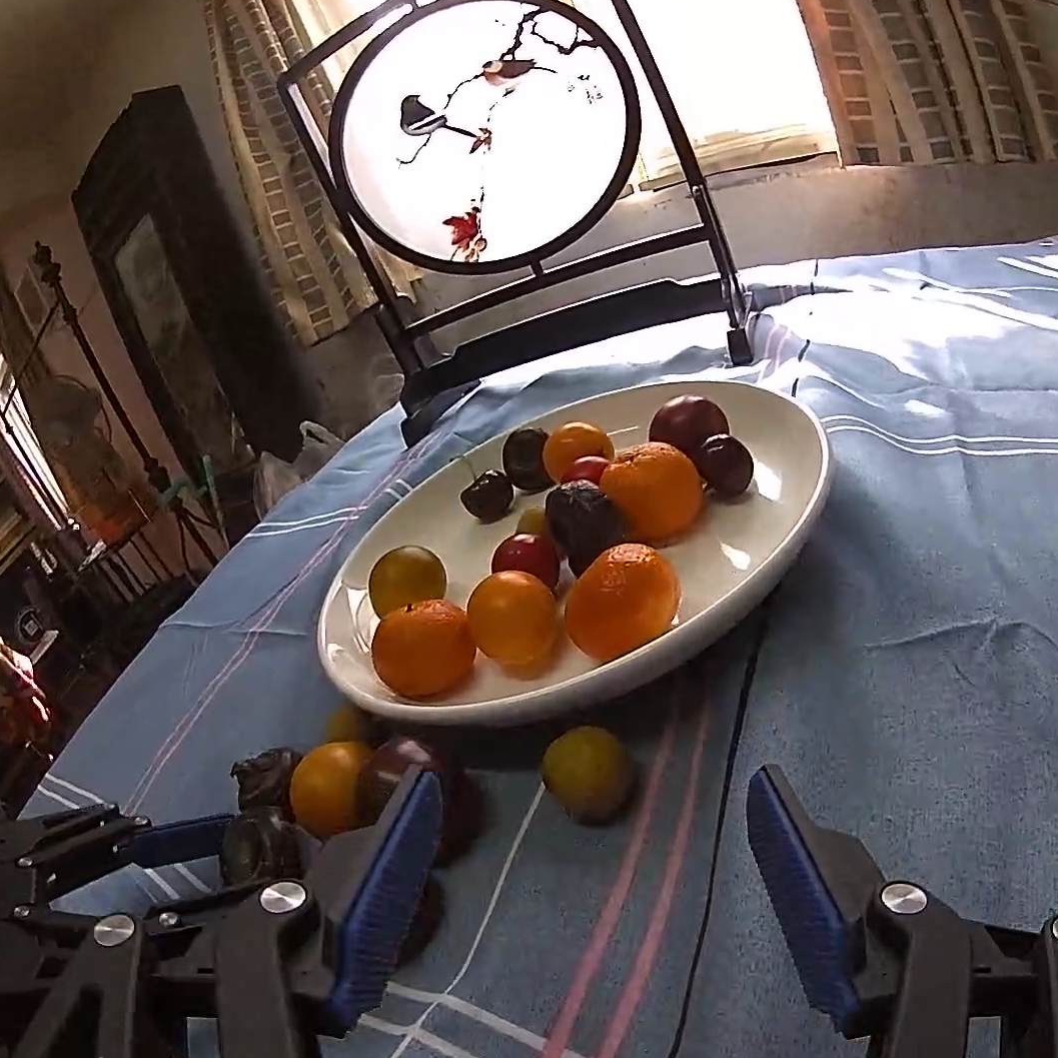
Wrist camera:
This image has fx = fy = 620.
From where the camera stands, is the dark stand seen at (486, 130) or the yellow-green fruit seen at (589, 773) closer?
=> the yellow-green fruit
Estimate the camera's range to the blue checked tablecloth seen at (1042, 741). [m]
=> approx. 0.135 m
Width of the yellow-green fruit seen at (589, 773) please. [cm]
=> approx. 2.6 cm
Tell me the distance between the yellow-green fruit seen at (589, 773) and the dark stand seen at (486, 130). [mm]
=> approx. 561 mm
